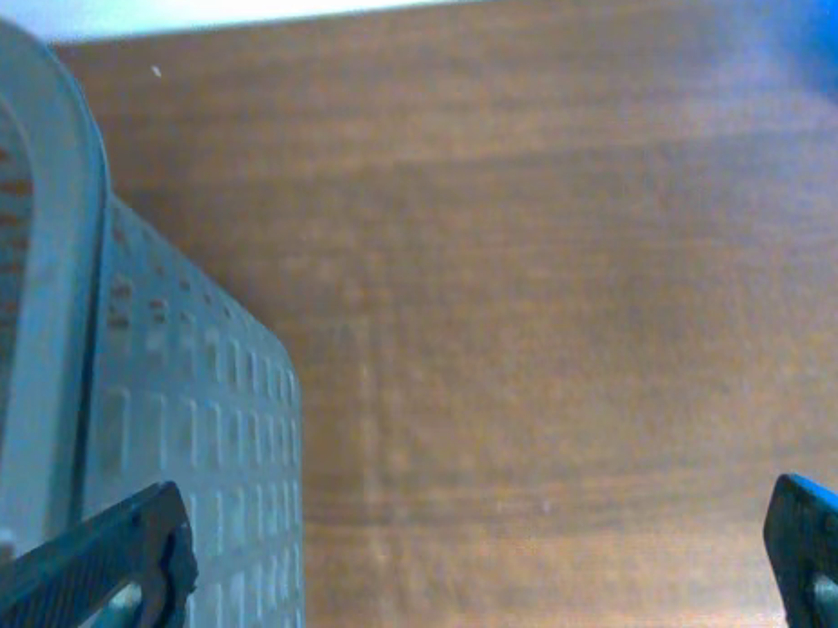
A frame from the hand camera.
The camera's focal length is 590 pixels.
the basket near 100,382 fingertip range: 11 cm
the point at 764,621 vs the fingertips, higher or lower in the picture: lower
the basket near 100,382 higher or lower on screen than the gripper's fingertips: higher
